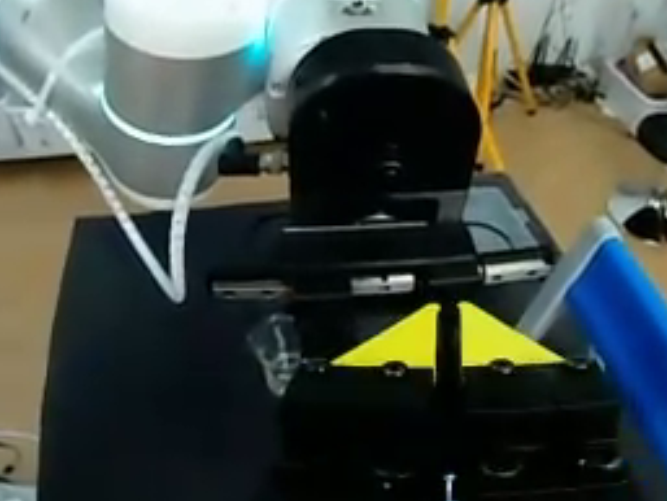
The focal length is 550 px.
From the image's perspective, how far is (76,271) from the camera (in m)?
0.720

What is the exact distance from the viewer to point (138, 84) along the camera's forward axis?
0.302m

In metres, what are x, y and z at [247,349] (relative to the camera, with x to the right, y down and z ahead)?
(-0.103, 0.119, 0.642)

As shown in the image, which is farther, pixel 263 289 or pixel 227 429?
pixel 227 429

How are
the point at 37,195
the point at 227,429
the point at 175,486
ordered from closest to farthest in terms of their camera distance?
the point at 175,486 < the point at 227,429 < the point at 37,195

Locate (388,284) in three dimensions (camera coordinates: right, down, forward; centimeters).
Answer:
(2.0, 1.3, 20.4)

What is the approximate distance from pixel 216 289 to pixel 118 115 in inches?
7.28

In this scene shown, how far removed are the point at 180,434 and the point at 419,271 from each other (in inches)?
18.07

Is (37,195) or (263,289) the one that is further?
(37,195)

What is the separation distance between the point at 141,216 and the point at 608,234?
2.140 ft

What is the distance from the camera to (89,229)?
2.545ft

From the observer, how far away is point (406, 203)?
7.96 inches

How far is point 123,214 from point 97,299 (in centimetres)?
31.0

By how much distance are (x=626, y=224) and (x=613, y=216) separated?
6.1 cm

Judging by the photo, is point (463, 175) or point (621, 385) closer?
point (463, 175)

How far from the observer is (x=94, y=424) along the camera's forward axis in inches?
22.14

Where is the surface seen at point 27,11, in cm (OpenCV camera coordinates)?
(-25.9, -16.8, 36.5)

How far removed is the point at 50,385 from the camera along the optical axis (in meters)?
0.590

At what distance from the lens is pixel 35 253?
1.768m

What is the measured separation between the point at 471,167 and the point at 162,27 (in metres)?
0.195

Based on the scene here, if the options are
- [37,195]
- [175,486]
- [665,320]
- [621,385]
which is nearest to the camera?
[665,320]

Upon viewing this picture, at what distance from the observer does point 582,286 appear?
1.306 ft

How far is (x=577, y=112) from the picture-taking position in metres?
2.377
